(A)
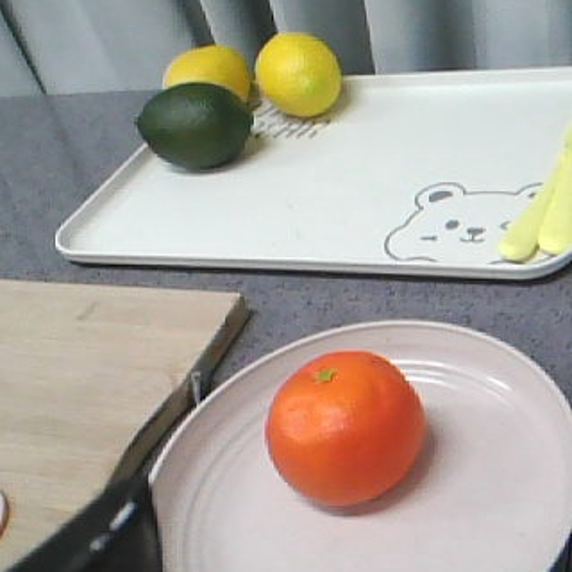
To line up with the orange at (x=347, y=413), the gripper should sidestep left.
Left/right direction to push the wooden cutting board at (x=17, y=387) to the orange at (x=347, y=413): right.
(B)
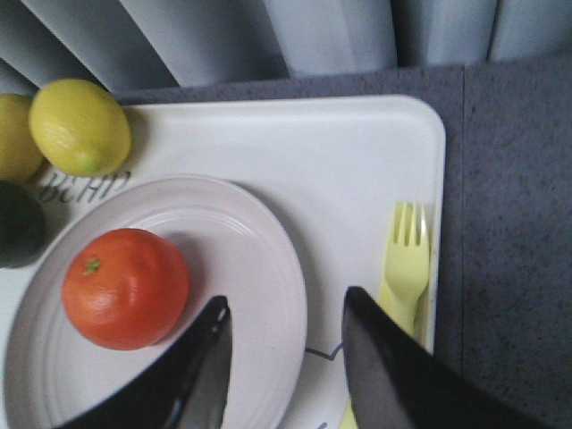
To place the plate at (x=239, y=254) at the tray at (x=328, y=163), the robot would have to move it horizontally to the right in the image.
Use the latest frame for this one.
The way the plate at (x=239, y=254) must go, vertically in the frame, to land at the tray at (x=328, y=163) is up.
